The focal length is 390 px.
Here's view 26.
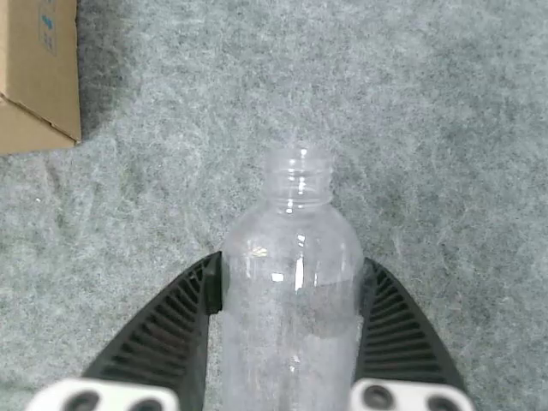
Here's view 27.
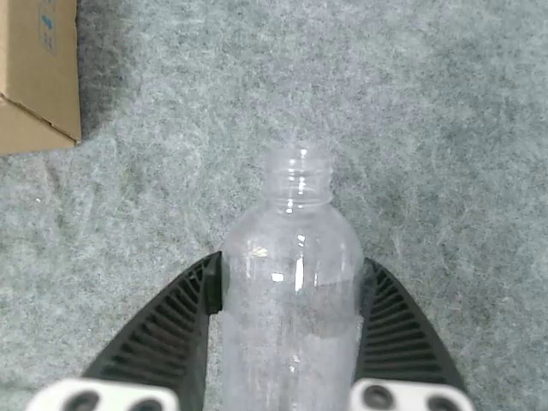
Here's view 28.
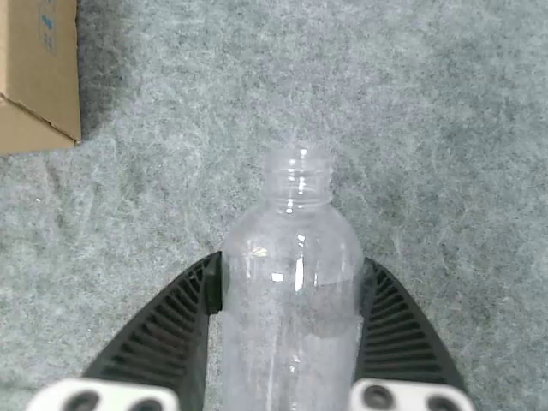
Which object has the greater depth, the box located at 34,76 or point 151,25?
point 151,25

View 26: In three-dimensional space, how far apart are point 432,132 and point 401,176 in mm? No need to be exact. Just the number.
27

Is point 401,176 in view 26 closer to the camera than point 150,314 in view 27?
No.

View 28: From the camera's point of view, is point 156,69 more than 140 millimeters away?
Yes.

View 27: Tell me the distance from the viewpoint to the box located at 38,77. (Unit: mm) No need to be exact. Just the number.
153

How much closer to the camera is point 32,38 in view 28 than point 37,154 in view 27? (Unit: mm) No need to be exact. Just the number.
36

